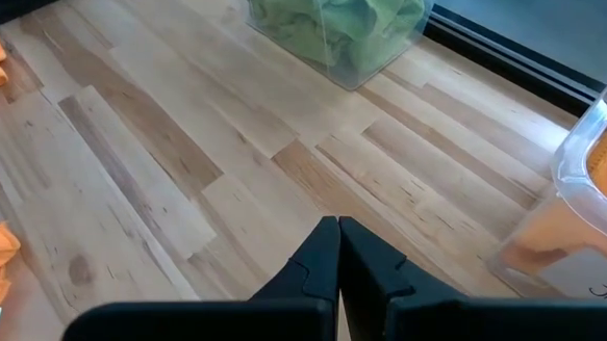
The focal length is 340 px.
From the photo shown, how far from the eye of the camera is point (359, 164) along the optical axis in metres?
0.345

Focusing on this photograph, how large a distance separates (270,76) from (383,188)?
0.202 m

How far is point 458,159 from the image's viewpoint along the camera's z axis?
1.122 feet

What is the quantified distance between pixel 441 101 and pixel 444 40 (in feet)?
0.336

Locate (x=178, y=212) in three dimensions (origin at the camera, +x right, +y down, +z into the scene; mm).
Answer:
(-120, 41, 327)

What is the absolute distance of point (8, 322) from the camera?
280 millimetres

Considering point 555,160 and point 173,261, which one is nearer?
point 555,160

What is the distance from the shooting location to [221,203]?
0.330m

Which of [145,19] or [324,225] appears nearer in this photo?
[324,225]

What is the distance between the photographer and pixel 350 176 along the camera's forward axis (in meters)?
0.338

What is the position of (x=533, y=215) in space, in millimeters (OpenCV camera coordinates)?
(169, 33, 243)

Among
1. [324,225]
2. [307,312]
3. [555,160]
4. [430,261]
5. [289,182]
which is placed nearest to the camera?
[307,312]

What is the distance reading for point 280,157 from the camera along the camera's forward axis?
1.165 feet

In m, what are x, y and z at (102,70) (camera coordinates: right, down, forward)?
(-0.262, -0.131, 0.443)

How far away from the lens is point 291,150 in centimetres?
35.9

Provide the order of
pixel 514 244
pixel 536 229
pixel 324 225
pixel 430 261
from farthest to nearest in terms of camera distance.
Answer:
1. pixel 430 261
2. pixel 514 244
3. pixel 536 229
4. pixel 324 225

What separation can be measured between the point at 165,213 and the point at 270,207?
102mm

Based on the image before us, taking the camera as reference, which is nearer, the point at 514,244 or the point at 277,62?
the point at 514,244

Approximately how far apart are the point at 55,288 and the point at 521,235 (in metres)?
0.383

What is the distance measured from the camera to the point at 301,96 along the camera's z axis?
400 mm

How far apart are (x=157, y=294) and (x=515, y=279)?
0.958 feet

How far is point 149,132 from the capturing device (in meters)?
0.382

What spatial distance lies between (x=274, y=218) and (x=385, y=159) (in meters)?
0.129
